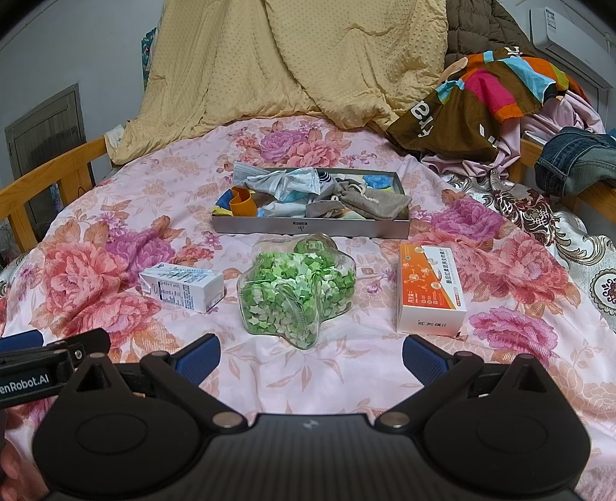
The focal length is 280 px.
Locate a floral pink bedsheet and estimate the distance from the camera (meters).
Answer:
(116,270), 0.350 meters

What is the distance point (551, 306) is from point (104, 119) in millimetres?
1859

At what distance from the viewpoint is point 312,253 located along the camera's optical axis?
0.376m

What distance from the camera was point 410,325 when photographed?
0.305m

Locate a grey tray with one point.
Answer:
(308, 229)

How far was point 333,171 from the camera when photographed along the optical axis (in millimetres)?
656

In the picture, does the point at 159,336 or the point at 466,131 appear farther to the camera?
the point at 466,131

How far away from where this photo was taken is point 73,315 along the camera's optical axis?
10.30 inches

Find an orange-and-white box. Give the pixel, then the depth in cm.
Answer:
(429, 289), 31.1 cm

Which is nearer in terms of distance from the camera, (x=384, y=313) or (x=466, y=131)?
(x=384, y=313)

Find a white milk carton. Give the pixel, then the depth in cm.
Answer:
(185, 289), 32.9 cm

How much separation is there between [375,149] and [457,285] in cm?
54.1

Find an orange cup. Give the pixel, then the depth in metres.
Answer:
(243, 204), 0.481 metres

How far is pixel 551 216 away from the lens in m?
0.329

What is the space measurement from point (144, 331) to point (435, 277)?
34.6 cm

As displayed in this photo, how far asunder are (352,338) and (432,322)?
9.2 centimetres

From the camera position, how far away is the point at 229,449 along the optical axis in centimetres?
4.6

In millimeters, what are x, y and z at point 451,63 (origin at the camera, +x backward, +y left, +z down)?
(-625, -423, -617)

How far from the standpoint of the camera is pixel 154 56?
846mm

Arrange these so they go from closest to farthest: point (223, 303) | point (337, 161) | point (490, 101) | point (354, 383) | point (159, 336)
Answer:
point (354, 383)
point (159, 336)
point (223, 303)
point (490, 101)
point (337, 161)

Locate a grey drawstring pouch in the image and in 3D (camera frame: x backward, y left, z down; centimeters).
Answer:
(370, 202), at (-45.9, -9.7, -10.7)

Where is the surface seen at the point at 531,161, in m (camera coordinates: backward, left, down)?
(-0.462, -0.488, -0.236)

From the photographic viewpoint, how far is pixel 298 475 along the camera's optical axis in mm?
40
